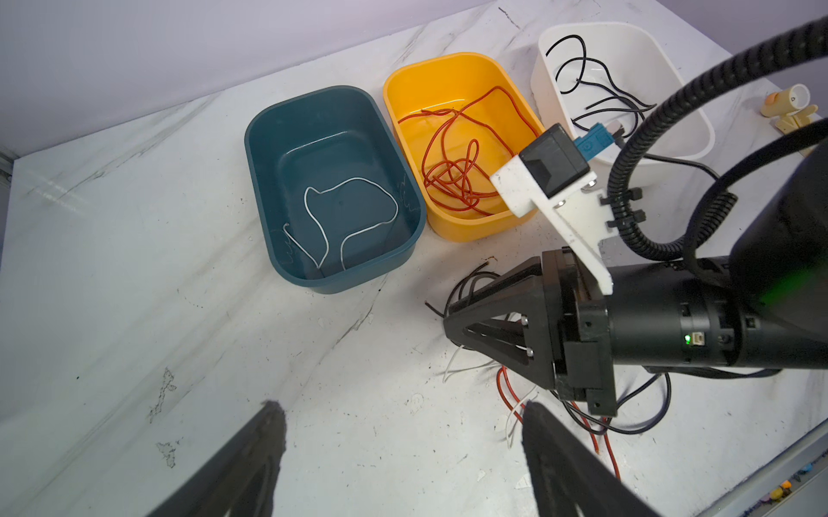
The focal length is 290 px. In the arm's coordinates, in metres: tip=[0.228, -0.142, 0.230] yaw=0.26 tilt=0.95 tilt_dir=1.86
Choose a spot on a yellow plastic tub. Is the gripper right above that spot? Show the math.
Yellow plastic tub: pixel (438, 83)
Going straight down, the gripper lands at: (412, 421)
Gap right in the image ≈ 0.046 m
Gap up in the image ≈ 0.401 m
Image right, in the arm's axes = (cos(yaw), sin(yaw)) = (cos(0.26), sin(0.26)) = (0.966, 0.257)
Image up, in the arm's axes = (-sin(yaw), cos(yaw)) = (-0.257, 0.966)
Move = gap right · image right + gap up · image up = 0.046 · (0.966, 0.257) + 0.401 · (-0.257, 0.966) = (-0.059, 0.399) m
Goal = tip + move = (0.228, -0.142) + (-0.059, 0.399) = (0.169, 0.257) m
Length of the move = √((-0.059)² + 0.399²) = 0.403 m
Lined up (within 0.02 m)? 0.403 ≥ 0.02, so no
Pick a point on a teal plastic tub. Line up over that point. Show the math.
Teal plastic tub: pixel (320, 138)
Going straight down, the gripper lands at: (412, 421)
Gap right in the image ≈ -0.125 m
Gap up in the image ≈ 0.335 m
Image right, in the arm's axes = (cos(yaw), sin(yaw)) = (cos(0.26), sin(0.26)) = (0.966, 0.257)
Image up, in the arm's axes = (-sin(yaw), cos(yaw)) = (-0.257, 0.966)
Move = gap right · image right + gap up · image up = -0.125 · (0.966, 0.257) + 0.335 · (-0.257, 0.966) = (-0.207, 0.291) m
Goal = tip + move = (0.228, -0.142) + (-0.207, 0.291) = (0.021, 0.149) m
Length of the move = √((-0.207)² + 0.291²) = 0.357 m
Lined up already (within 0.02 m)? 0.357 ≥ 0.02, so no
